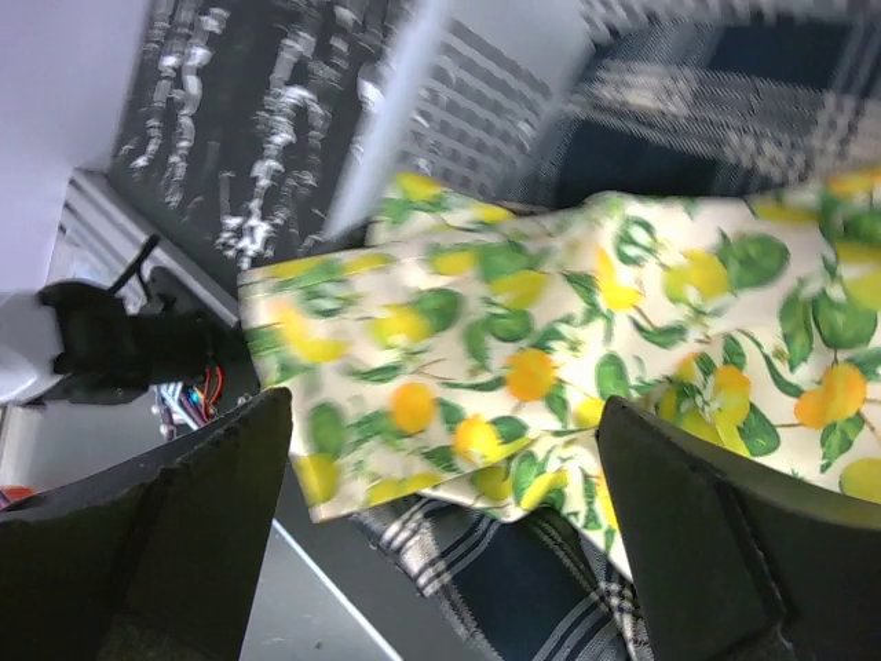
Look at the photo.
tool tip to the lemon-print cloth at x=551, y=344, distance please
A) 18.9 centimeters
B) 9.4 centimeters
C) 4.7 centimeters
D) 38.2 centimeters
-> B)
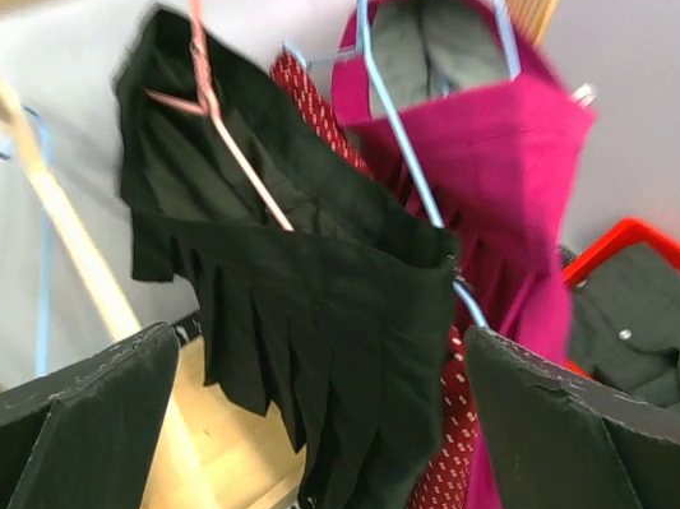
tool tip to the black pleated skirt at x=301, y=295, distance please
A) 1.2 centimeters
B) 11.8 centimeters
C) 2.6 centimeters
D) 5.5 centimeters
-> B)
